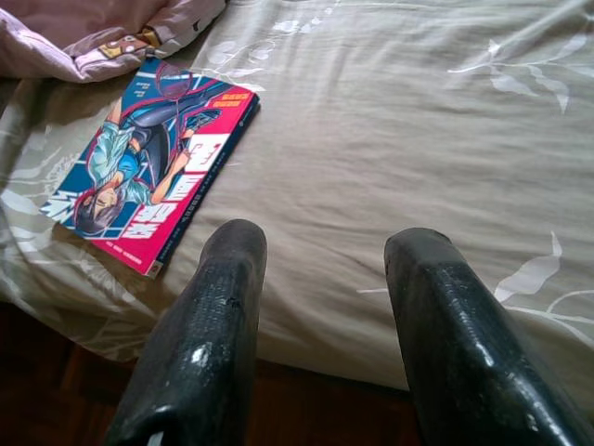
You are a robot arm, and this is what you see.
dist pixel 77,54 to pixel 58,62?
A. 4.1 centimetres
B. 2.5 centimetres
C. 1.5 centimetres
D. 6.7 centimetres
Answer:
B
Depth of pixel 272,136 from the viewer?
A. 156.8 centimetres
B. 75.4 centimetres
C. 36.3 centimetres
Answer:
C
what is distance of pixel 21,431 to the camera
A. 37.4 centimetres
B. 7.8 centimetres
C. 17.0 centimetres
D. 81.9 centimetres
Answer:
D
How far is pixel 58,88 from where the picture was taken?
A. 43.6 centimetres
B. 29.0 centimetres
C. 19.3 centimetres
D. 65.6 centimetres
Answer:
A
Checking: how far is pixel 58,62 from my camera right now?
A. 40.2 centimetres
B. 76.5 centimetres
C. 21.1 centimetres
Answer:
A
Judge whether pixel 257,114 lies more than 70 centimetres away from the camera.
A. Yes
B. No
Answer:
B
